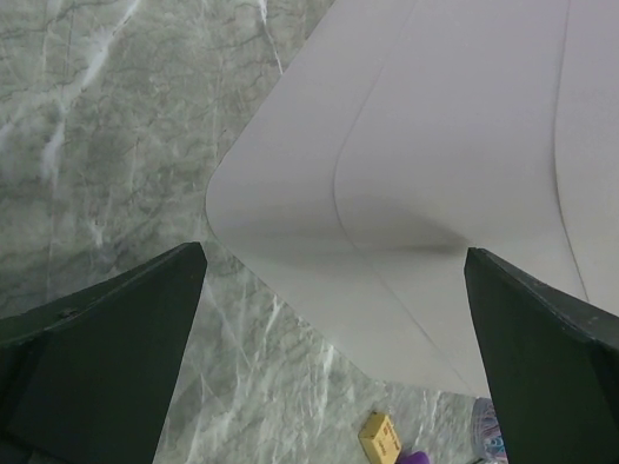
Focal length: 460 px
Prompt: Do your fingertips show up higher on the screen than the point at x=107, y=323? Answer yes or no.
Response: Yes.

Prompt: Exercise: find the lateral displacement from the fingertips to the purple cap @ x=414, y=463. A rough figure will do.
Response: The side-to-side move that centers the gripper on the purple cap @ x=414, y=463 is 2 in right.

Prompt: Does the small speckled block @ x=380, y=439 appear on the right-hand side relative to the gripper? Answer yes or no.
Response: Yes

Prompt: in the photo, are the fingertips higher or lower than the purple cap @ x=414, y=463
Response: The fingertips are higher in the photo.

